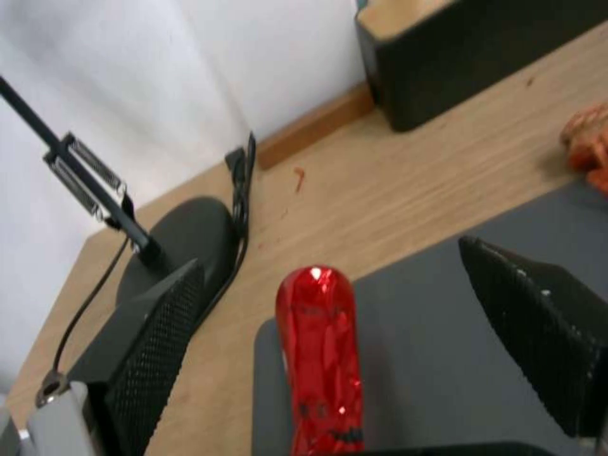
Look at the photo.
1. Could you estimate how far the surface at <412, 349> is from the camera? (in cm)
21.6cm
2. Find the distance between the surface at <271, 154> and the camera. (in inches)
16.4in
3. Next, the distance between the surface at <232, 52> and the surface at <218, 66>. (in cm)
2.2cm
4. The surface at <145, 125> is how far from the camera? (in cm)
39.9cm
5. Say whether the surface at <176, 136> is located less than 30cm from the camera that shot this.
nope
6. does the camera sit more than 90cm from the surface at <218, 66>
nope
